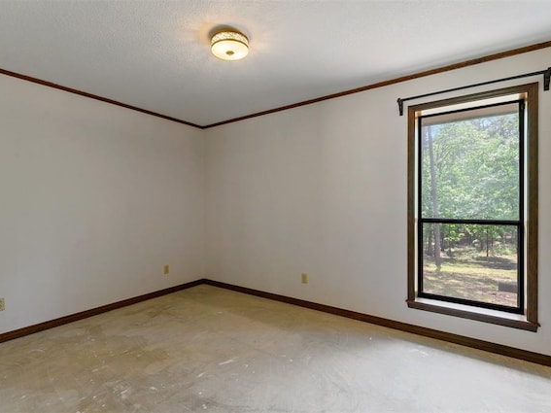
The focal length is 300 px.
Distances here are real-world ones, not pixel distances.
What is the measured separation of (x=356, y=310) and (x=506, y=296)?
1333mm

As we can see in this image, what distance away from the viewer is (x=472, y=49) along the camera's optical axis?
2.49 meters

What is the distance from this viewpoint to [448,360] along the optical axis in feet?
8.07

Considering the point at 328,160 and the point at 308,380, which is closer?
the point at 308,380

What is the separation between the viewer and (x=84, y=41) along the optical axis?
7.25ft

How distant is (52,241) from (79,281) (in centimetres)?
53

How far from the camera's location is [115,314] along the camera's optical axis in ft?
11.0

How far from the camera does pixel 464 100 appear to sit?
8.89 feet

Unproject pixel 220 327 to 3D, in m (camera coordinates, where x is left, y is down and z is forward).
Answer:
(0.57, 1.24, 3.02)

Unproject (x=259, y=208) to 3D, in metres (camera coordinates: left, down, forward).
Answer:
(0.22, 0.03, 4.13)

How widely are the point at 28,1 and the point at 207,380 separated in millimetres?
2756

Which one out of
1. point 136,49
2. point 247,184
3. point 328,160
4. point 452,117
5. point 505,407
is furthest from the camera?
point 247,184

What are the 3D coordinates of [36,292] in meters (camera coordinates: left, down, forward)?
(2.38, 0.86, 2.85)

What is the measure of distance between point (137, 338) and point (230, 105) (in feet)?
9.26

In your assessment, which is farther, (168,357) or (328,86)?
(328,86)

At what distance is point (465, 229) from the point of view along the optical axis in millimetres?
2864

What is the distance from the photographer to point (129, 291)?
12.1ft

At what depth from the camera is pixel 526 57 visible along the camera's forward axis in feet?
8.13

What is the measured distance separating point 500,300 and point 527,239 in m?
0.61

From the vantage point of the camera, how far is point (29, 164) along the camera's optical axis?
2821 mm

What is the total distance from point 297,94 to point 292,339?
262 centimetres

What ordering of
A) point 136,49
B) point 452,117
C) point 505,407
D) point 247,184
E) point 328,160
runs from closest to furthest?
point 505,407
point 136,49
point 452,117
point 328,160
point 247,184

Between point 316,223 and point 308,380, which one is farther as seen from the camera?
point 316,223
